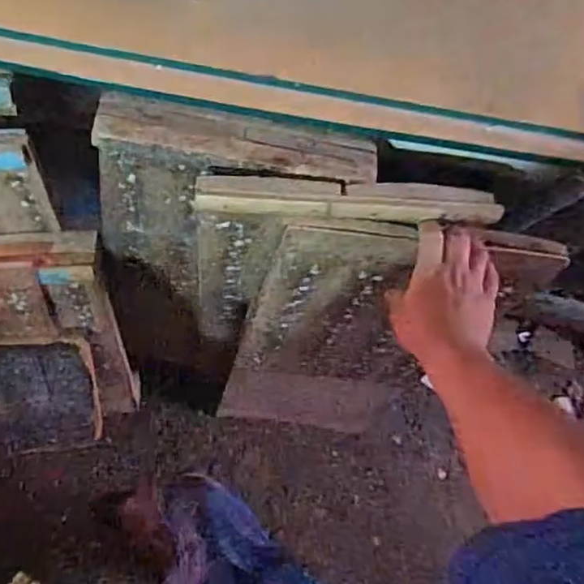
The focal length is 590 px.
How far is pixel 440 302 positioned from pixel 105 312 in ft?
1.807

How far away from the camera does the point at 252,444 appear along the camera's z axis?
4.365 ft

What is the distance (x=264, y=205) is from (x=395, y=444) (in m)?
0.815

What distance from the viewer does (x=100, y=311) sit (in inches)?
36.36

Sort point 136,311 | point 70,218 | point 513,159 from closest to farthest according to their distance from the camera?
point 513,159, point 70,218, point 136,311

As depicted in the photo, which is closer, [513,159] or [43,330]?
[513,159]

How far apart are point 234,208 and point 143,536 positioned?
0.911 m

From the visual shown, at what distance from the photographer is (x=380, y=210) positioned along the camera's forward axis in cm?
64.9

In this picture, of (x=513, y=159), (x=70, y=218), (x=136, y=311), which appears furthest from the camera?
(x=136, y=311)

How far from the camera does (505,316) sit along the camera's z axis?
4.791ft

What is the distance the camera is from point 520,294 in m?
1.424

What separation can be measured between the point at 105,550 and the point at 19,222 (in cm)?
73.7

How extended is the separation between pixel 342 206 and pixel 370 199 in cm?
3.0

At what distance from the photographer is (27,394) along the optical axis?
1022 millimetres

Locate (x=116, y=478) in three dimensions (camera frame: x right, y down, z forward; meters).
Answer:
(-0.380, 0.385, 1.251)

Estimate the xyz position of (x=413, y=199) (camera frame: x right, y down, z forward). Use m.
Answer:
(0.122, -0.103, 0.649)

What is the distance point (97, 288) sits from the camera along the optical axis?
89.4 centimetres

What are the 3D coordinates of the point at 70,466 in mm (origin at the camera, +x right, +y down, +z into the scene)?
(-458, 348, 1185)

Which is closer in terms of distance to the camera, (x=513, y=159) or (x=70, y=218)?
(x=513, y=159)

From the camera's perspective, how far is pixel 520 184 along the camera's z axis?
745 millimetres

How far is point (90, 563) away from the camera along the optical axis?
1.205 metres

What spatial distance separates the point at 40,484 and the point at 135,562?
0.260 m
